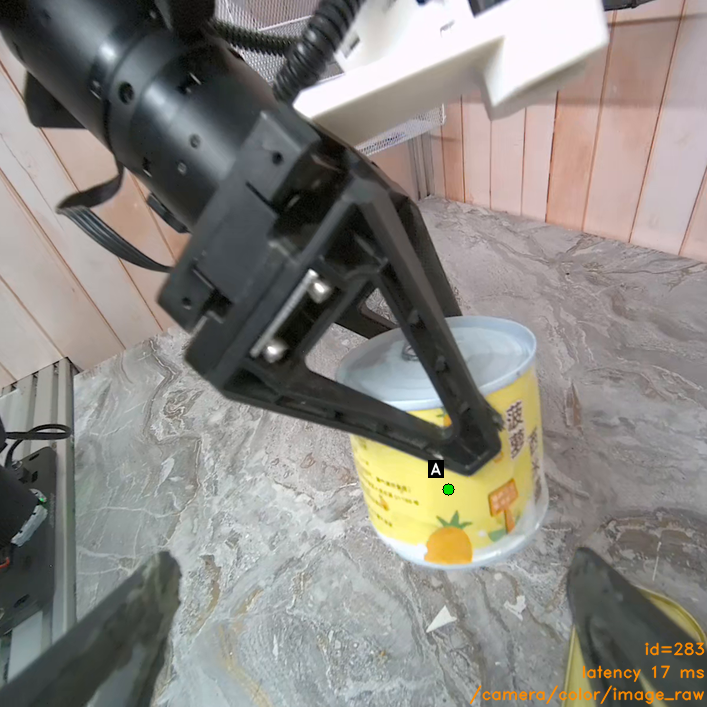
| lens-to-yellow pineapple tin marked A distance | 129 mm. |
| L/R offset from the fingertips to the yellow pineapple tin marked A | Right 27 mm. |
